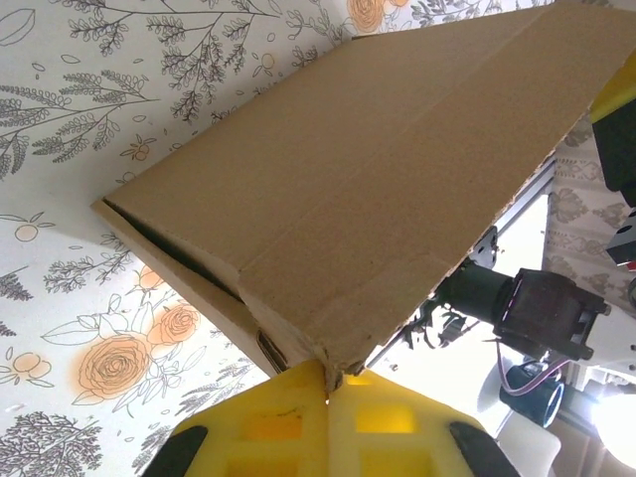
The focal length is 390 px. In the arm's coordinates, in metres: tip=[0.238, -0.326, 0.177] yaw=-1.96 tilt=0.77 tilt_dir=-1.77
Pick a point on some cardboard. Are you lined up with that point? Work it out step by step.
Cardboard: pixel (308, 221)
Going straight down, the gripper lands at: (265, 338)
Gap right in the image: about 0.016 m
Gap up in the image: about 0.032 m
Image right, in the arm's axes = (cos(yaw), sin(yaw)) = (cos(-1.96), sin(-1.96)) = (-0.379, -0.925)
Image up, in the arm's axes = (-sin(yaw), cos(yaw)) = (0.925, -0.379)
Move = gap right * image right + gap up * image up = 0.016 * (-0.379, -0.925) + 0.032 * (0.925, -0.379) = (0.024, -0.027) m
Goal = tip + move = (0.238, -0.326) + (0.024, -0.027) = (0.262, -0.353) m
Distance to move = sqrt(0.024^2 + (-0.027)^2) = 0.036 m
Lined up (within 0.02 m)? 0.036 >= 0.02, so no
